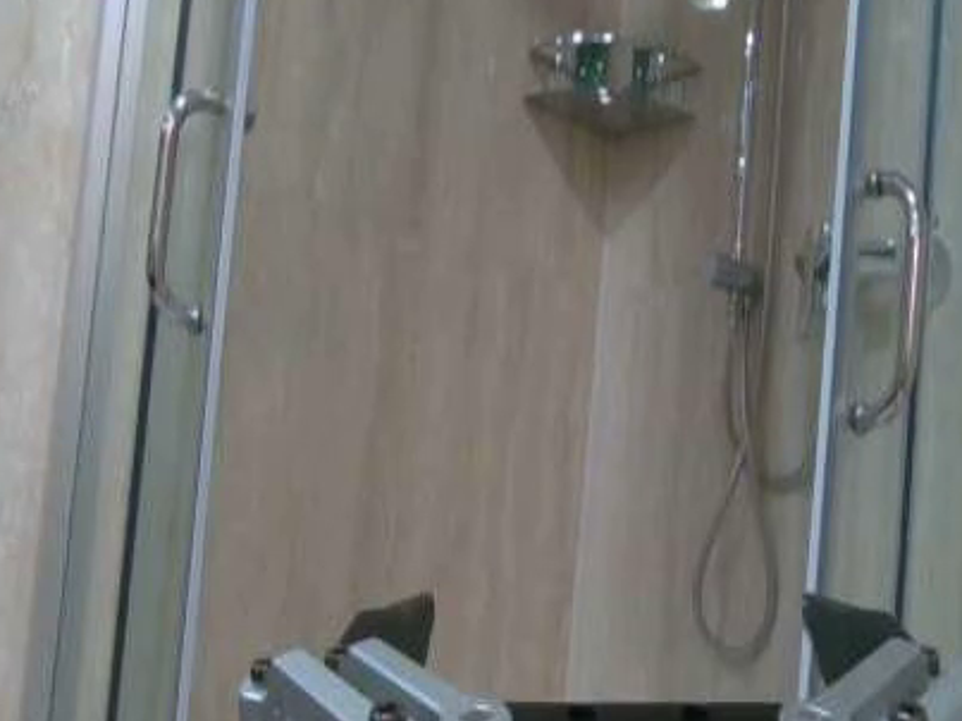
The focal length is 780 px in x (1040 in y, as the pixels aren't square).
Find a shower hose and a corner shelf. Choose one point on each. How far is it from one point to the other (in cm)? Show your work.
Shower hose: at (741, 466), depth ~ 121.5 cm
Corner shelf: at (614, 77), depth ~ 140.2 cm
Offset across the image ~ 53.8 cm
Depth offset = 140.2 - 121.5 = 18.7 cm
Distance = sqrt(offset across the image**2 + depth offset**2) = sqrt(53.8**2 + 18.7**2) = 57.0 cm
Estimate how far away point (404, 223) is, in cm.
128.3
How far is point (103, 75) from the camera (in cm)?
99.0
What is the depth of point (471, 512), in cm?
136.7
